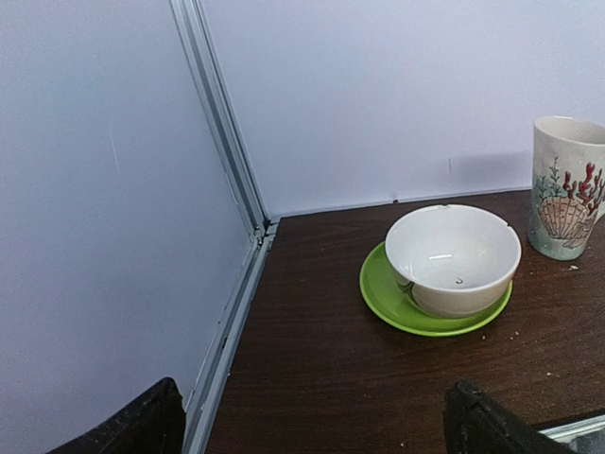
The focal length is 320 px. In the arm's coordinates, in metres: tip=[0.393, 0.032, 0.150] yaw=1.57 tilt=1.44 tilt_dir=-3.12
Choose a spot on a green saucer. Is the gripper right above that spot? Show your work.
Green saucer: pixel (393, 305)
Going straight down, the gripper lands: below the picture
Error right in the picture ≈ 0.049 m
Error up in the picture ≈ 0.153 m
Picture right, in the arm's axes = (cos(yaw), sin(yaw)) = (cos(1.57), sin(1.57)) = (0.001, 1.000)
Picture up, in the arm's axes = (-sin(yaw), cos(yaw)) = (-1.000, 0.001)
Move = error right · picture right + error up · picture up = 0.049 · (0.001, 1.000) + 0.153 · (-1.000, 0.001) = (-0.153, 0.049) m
New position = tip + move = (0.393, 0.032) + (-0.153, 0.049) = (0.240, 0.081) m
Length of the move = √((-0.153)² + 0.049²) = 0.161 m
Lined up (within 0.02 m)? 0.161 ≥ 0.02, so no
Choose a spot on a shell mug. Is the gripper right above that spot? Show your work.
Shell mug: pixel (568, 189)
Going straight down, the gripper lands: below the picture
Error right in the picture ≈ 0.238 m
Error up in the picture ≈ 0.170 m
Picture right, in the arm's axes = (cos(yaw), sin(yaw)) = (cos(1.57), sin(1.57)) = (0.001, 1.000)
Picture up, in the arm's axes = (-sin(yaw), cos(yaw)) = (-1.000, 0.001)
Move = error right · picture right + error up · picture up = 0.238 · (0.001, 1.000) + 0.170 · (-1.000, 0.001) = (-0.170, 0.238) m
New position = tip + move = (0.393, 0.032) + (-0.170, 0.238) = (0.223, 0.270) m
Length of the move = √((-0.170)² + 0.238²) = 0.292 m
Lined up (within 0.02 m)? 0.292 ≥ 0.02, so no
